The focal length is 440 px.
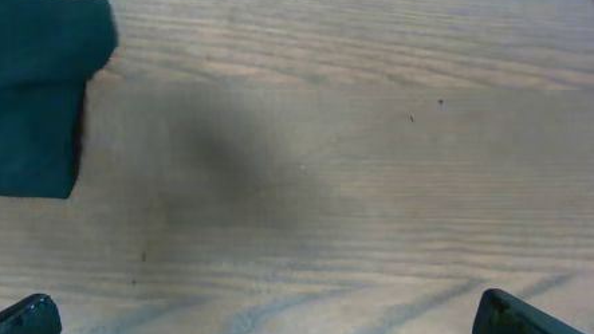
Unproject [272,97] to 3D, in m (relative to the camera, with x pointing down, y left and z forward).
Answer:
(-0.061, 0.022, 0.379)

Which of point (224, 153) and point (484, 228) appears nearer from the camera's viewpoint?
point (224, 153)

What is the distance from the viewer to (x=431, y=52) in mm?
440

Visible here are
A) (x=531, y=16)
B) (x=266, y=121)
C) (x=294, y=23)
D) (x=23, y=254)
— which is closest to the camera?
(x=23, y=254)

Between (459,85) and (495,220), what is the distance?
0.134 metres

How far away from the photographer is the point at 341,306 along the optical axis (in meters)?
0.321

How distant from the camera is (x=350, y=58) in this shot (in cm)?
41.5

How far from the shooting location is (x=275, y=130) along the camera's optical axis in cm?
36.7

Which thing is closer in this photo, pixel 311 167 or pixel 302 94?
pixel 311 167

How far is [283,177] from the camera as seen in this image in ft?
1.153

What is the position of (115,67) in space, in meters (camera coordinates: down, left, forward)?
(-0.084, 0.154, 0.356)

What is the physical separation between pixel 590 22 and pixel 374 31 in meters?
0.261

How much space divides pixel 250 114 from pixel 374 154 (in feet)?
0.365

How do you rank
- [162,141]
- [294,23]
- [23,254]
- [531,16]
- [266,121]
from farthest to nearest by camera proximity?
[531,16] > [294,23] > [266,121] > [162,141] > [23,254]

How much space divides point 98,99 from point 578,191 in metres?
0.425

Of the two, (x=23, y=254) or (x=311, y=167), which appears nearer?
(x=23, y=254)

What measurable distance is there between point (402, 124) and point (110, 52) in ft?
0.860

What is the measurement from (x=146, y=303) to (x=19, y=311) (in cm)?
22.9

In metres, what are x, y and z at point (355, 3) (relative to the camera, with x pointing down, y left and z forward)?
(-0.166, -0.059, 0.446)

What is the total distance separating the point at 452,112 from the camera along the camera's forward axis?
16.37 inches

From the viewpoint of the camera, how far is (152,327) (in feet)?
0.938

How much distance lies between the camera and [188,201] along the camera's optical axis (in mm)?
326

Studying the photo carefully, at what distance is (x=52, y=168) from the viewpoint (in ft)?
0.959
